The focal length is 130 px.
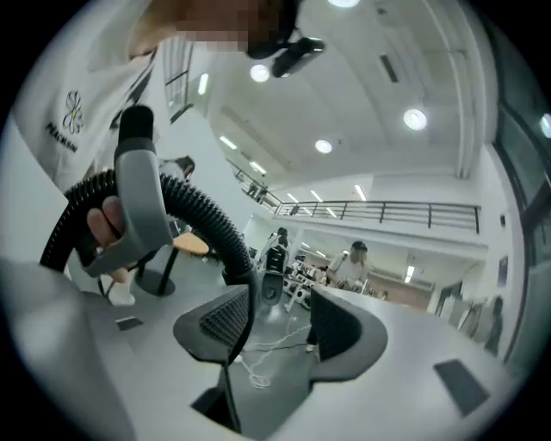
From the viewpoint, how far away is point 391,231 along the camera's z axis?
2569 mm

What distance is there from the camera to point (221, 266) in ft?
12.894

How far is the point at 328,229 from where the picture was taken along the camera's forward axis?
418.3 centimetres

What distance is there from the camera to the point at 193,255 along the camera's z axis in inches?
133.38

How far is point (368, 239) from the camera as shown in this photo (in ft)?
9.907

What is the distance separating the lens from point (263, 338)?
1.420 m

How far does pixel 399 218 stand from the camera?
273.6 cm

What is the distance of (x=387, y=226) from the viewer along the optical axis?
2.684 meters
